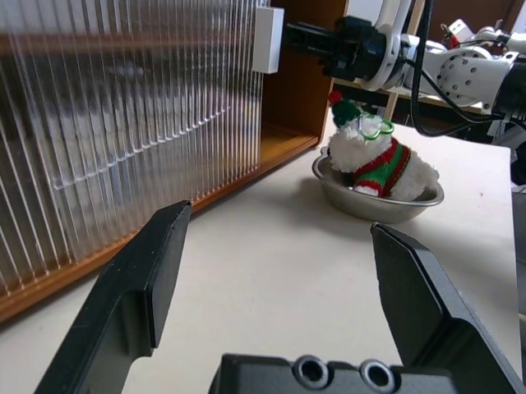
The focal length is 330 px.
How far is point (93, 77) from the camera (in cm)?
19.8
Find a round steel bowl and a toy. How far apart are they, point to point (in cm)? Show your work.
Round steel bowl: pixel (373, 204), depth ≈ 33.7 cm
Toy: pixel (368, 153), depth ≈ 34.5 cm
Difference in the image plane ≈ 5.4 cm
Depth difference = 34.5 - 33.7 = 0.8 cm
Straight-line distance = sqrt(difference in the image plane^2 + depth difference^2) = sqrt(5.4^2 + 0.8^2) = 5.5 cm
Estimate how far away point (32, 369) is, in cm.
18.7
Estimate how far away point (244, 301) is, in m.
0.25
